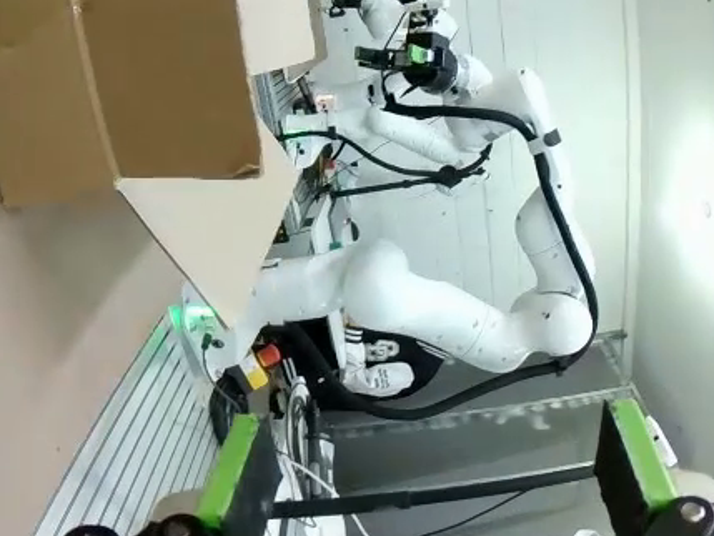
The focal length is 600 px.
Operator: For this image, is the camera closer to point (361,283) or not, when compared with point (613,114)?
[A] Yes
[B] No
Robot: A
Operator: Need depth of point (701,390) from the camera.
[A] 5.4 m
[B] 2.9 m
Robot: B
Operator: Estimate depth: point (19,205).
[A] 0.4 m
[B] 0.2 m
Robot: A
Operator: Roughly how far is point (701,390) from point (233,172) in the actual scene?
[A] 3.3 m
[B] 1.8 m
Robot: A
Operator: What depth does the camera see point (481,4) at?
[A] 1.6 m
[B] 3.0 m
Robot: B
Operator: How far from the camera would you say point (233,172) is?
[A] 0.6 m
[B] 0.9 m
[C] 1.3 m
[D] 0.4 m
Robot: D
Operator: How much distance separates the camera from point (608,238)?
[A] 3.6 m
[B] 2.4 m
Robot: A
